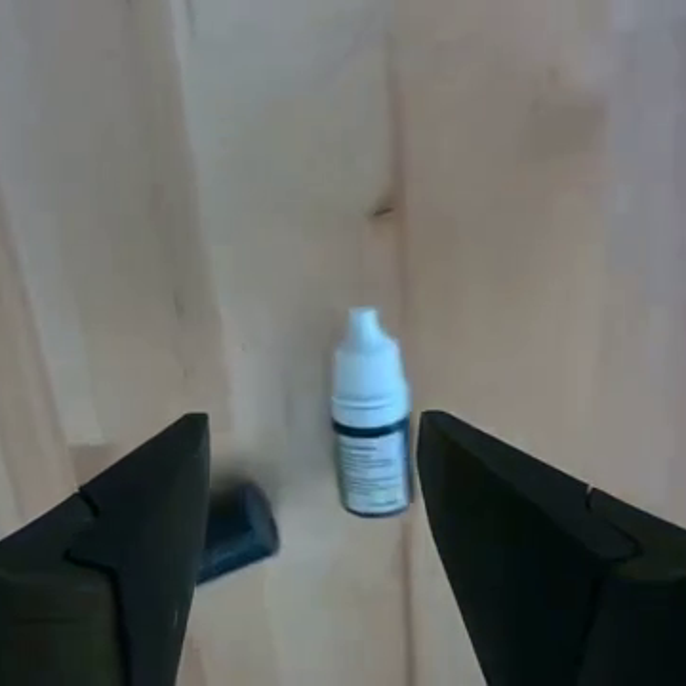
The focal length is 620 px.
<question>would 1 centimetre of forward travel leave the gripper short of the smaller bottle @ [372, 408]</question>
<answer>yes</answer>
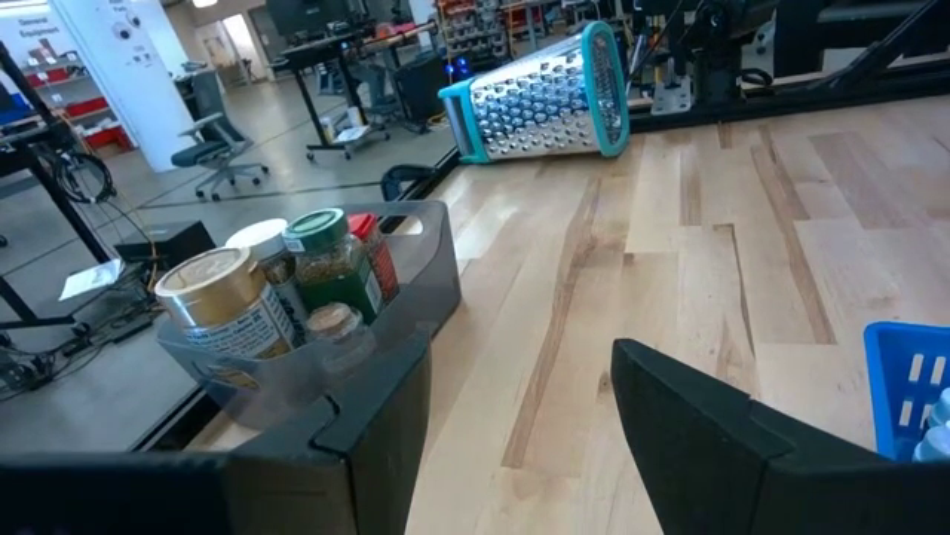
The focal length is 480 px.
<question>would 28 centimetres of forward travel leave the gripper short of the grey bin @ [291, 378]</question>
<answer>no</answer>
